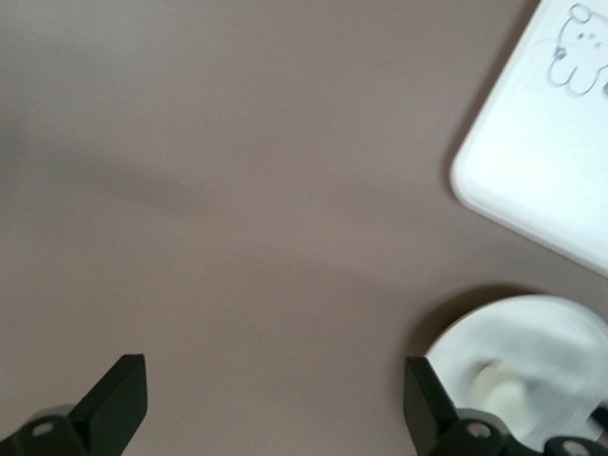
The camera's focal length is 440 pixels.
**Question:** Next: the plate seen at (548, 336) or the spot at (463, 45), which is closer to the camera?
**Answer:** The spot at (463, 45) is the nearer one.

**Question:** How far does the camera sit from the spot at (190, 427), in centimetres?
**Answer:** It's roughly 43.7 cm from the lens.

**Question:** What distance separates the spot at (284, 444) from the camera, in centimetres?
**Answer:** 44.7 cm.

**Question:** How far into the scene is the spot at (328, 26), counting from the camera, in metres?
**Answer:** 0.346 m from the camera.

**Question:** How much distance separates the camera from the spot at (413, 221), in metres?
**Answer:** I'd estimate 0.391 m.

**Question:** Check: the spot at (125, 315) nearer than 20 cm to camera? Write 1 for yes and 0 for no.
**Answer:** 0

